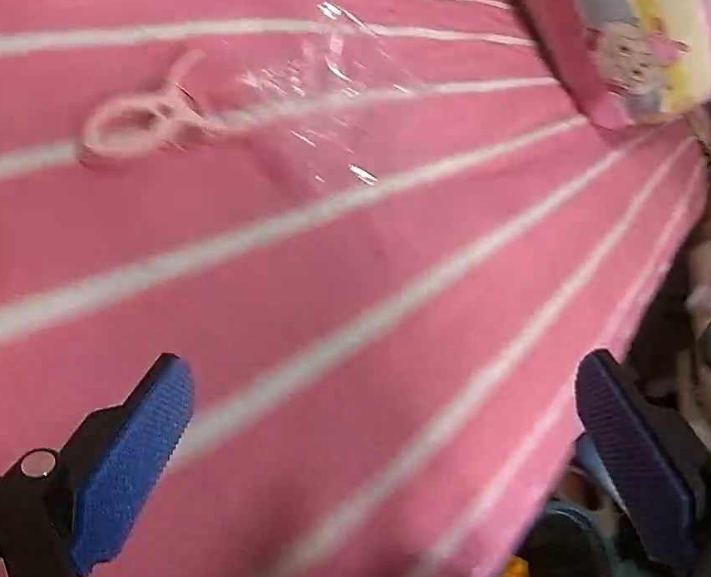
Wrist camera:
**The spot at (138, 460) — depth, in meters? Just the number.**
0.091

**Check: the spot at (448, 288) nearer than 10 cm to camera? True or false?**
false

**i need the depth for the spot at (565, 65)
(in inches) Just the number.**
23.5

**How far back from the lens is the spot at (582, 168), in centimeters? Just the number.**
51.5

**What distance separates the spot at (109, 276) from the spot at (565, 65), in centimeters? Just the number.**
62.7

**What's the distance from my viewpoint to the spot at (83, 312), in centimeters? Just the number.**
17.7

